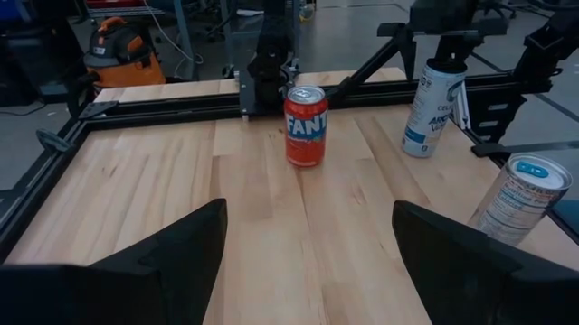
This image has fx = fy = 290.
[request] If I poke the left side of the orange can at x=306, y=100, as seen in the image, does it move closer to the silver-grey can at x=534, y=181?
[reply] Yes.
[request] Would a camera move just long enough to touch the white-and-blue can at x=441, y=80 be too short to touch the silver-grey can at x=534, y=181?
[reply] No.
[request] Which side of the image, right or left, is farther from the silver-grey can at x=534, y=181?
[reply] Left.
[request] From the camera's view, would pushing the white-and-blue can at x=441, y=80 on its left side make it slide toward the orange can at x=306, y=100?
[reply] No.
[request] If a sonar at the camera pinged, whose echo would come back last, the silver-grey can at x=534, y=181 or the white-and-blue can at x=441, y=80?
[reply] The white-and-blue can.
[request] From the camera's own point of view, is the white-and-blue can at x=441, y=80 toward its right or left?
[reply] Right.
